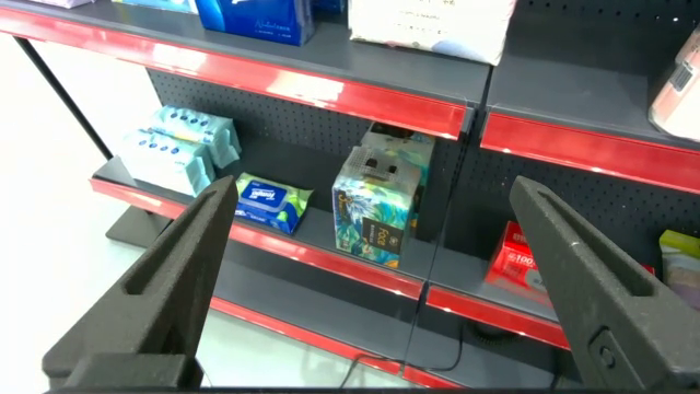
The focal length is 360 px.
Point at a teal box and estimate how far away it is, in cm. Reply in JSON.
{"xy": [377, 180], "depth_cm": 60.5}
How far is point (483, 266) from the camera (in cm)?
72.0
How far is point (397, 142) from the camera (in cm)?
67.1
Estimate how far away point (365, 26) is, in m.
0.47
